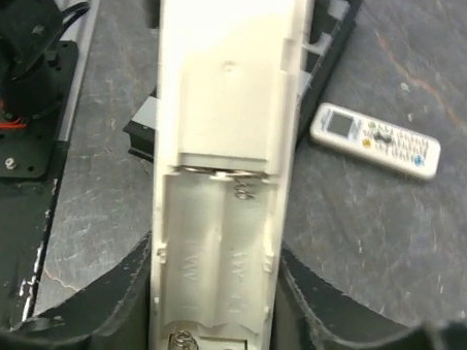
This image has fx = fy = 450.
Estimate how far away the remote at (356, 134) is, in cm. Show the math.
Actual size ≈ 13.0 cm
Edges: (313, 120), (437, 162)
Apparent size = √((437 − 313)² + (162 − 120)²) = 131 px
Distance = focal length × actual size / apparent size = 450 × 13.0 / 131 = 44.7 cm
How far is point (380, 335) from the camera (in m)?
0.07
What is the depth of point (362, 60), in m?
0.55
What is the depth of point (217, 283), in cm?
10.7
